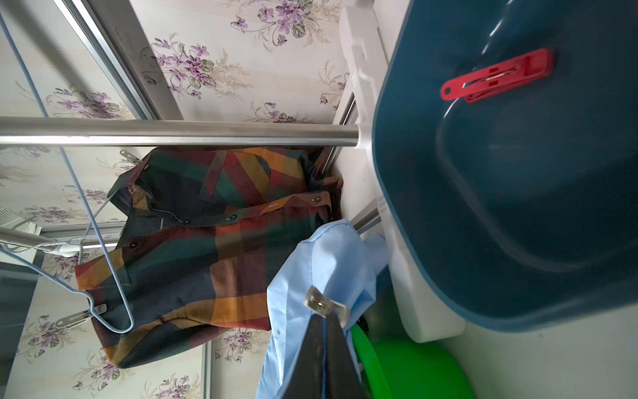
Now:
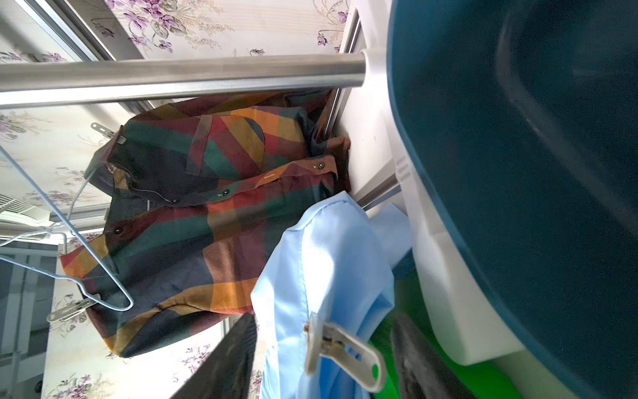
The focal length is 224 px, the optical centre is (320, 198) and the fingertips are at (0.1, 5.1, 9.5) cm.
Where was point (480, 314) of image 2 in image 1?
[431, 305]
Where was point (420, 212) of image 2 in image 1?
[393, 236]
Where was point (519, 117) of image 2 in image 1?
[449, 179]
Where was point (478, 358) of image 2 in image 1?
[430, 338]
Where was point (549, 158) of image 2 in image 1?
[465, 205]
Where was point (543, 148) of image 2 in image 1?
[462, 199]
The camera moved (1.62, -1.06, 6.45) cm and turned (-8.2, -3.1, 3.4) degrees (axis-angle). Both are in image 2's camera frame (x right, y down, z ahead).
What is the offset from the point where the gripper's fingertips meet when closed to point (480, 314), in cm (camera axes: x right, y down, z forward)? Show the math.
Match in image 1: (431, 305)
Lens distortion: small
Without the rotation = (431, 305) rotated by (8.2, 3.1, -3.4) degrees = (445, 264)
Parallax in y = 264 - 314 = -50 px
Pixels from centre = 264 - 198 = 66 px
Depth = (focal length · move down - pixels from centre · move ahead) / parallax = (224 · (-1.06) - 66 · 6.45) / (-50) = (-237.44 - 425.7) / (-50) = -663.14 / (-50) = 13.3 cm
Right of the camera ≈ 9.5 cm
Down from the camera ≈ 6.4 cm
Offset = (right, down, depth) - fingertips = (9.5, 6.4, 13.3) - (0.1, 5.1, 9.5) = (9.4, 1.3, 3.8) cm
Between the fingers? no
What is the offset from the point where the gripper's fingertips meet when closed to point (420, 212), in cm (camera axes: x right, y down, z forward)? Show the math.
Match in image 1: (393, 236)
Lens distortion: small, but non-square pixels can throw off triangulation
Depth by eye ≈ 14.6 cm
Right of the camera = (x - centre x) · depth / focal length = (420 - 320) · 14.6 / 224 = 6.5 cm
Down from the camera = (y - centre y) · depth / focal length = (212 - 198) · 14.6 / 224 = 0.9 cm
Offset = (right, down, depth) - fingertips = (6.5, 0.9, 14.6) - (0.1, 5.1, 9.5) = (6.4, -4.2, 5.1) cm
Between the fingers? no
